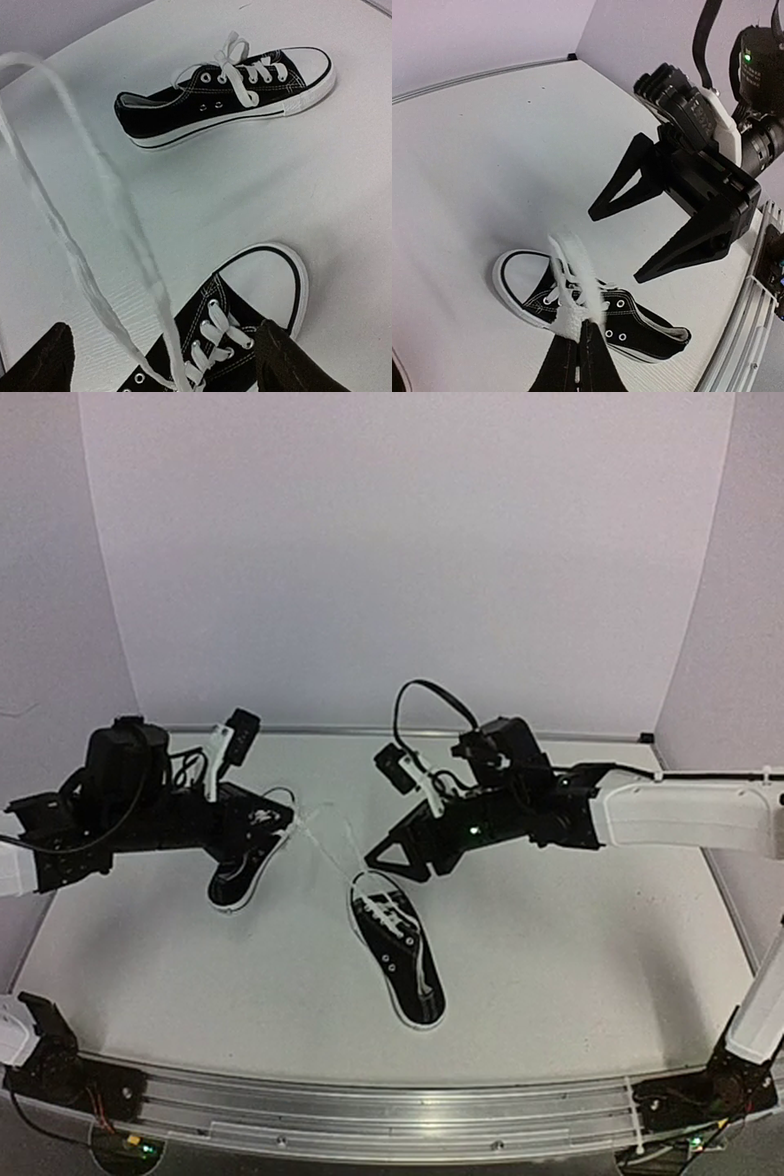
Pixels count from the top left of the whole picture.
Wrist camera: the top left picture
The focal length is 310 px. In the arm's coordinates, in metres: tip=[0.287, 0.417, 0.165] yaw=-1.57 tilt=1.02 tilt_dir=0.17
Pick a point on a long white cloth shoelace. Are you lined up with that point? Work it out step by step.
Long white cloth shoelace: at (110, 186)
Spot straight below the gripper: (211, 340)
Gap right in the picture ≈ -0.108 m
Gap up in the picture ≈ 0.165 m
Picture right, in the arm's axes = (cos(yaw), sin(yaw)) = (cos(-1.57), sin(-1.57)) = (0.001, -1.000)
Picture up, in the arm's axes = (-sin(yaw), cos(yaw)) = (1.000, 0.001)
Move = gap right · picture right + gap up · picture up = -0.108 · (0.001, -1.000) + 0.165 · (1.000, 0.001) = (0.165, 0.108) m
New position = tip + move = (0.287, 0.417) + (0.165, 0.108) = (0.452, 0.525) m
Distance to move = √(0.165² + 0.108²) = 0.197 m
Lined up (within 0.02 m)? 0.197 ≥ 0.02, so no
